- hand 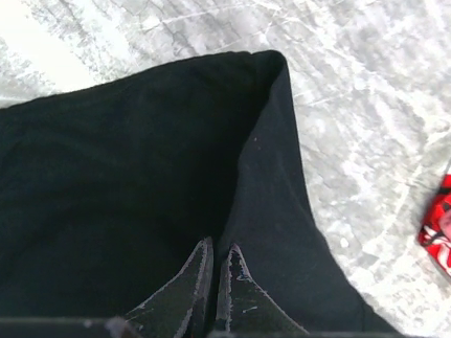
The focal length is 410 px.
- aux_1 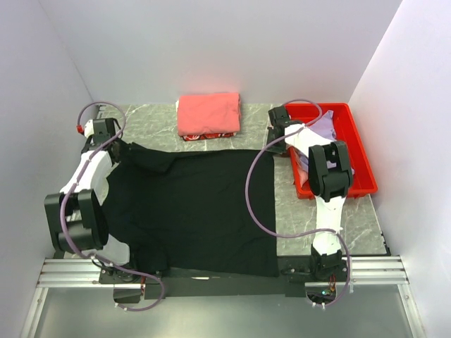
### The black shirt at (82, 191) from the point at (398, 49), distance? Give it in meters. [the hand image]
Estimated: 0.244 m.

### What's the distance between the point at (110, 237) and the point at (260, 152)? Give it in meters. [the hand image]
Estimated: 0.103 m.

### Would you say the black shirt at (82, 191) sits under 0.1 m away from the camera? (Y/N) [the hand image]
N

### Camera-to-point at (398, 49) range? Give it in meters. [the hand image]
The point at (398, 49) sits about 0.307 m away.

